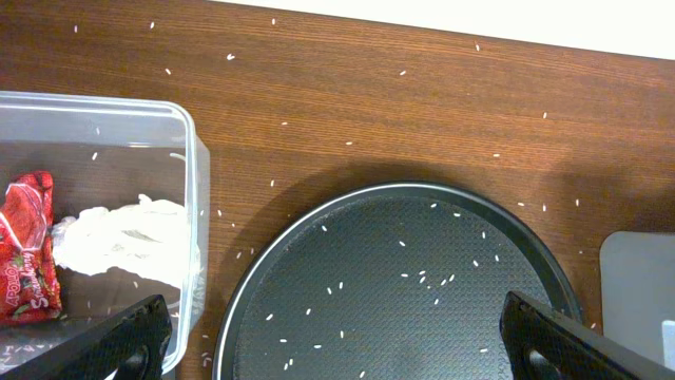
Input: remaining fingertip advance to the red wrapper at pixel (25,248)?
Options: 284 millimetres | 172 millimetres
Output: 172 millimetres
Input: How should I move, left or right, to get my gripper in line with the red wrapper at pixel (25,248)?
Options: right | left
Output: left
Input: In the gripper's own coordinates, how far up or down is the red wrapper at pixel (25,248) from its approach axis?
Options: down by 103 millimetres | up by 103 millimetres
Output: down by 103 millimetres
